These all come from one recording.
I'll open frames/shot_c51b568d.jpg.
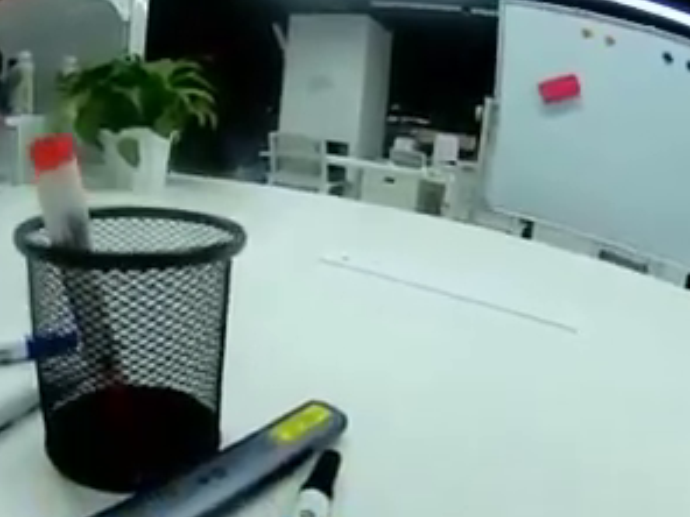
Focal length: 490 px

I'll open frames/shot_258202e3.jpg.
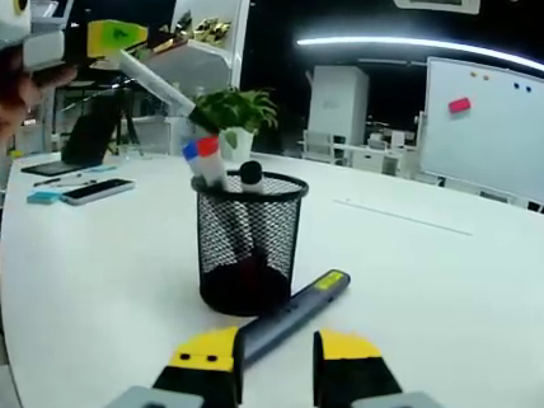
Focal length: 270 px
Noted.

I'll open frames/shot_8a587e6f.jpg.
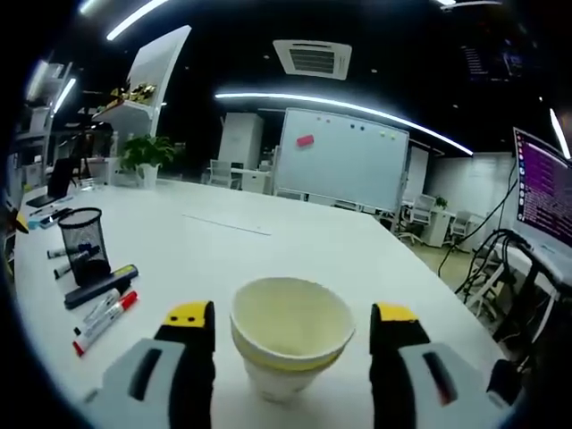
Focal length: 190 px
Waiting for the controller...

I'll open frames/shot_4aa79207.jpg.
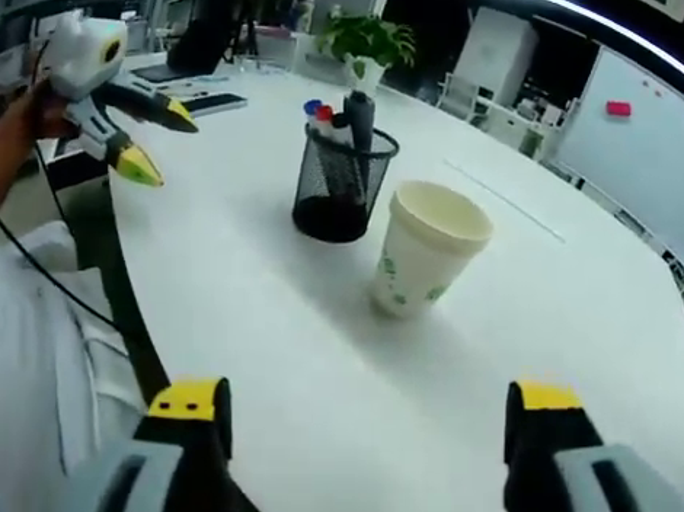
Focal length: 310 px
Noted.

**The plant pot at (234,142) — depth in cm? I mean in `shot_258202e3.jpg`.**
About 97.8 cm.

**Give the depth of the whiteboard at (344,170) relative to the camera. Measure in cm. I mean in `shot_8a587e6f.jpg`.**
Looks like 120.8 cm.

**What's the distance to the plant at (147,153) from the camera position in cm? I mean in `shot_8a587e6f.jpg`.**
I'd estimate 74.3 cm.

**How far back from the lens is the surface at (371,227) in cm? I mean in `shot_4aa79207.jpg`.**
Looks like 33.5 cm.

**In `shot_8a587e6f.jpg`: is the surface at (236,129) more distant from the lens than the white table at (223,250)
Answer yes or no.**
Yes.

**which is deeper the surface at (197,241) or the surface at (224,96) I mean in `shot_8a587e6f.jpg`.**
The surface at (224,96) is further away.

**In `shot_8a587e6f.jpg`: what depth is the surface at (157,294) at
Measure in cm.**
About 18.9 cm from the camera.

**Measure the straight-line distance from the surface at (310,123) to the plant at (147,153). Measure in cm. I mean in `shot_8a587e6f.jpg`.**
Best guess: 104.1 cm.

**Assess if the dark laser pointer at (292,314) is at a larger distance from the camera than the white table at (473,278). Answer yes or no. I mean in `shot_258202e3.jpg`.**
No.

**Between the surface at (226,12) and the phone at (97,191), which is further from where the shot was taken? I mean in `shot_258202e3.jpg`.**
The more distant is the surface at (226,12).

